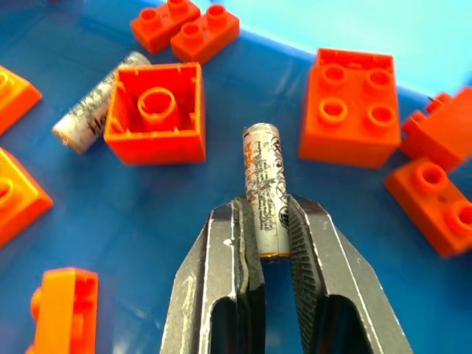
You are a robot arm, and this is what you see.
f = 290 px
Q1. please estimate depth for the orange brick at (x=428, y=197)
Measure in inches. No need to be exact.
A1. 4 in

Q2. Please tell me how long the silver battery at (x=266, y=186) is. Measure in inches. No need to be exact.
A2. 2 in

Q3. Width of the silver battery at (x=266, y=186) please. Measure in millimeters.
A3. 13 mm

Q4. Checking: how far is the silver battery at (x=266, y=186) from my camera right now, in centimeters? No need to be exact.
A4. 10 cm

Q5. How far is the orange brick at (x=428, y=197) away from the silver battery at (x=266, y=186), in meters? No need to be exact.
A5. 0.05 m

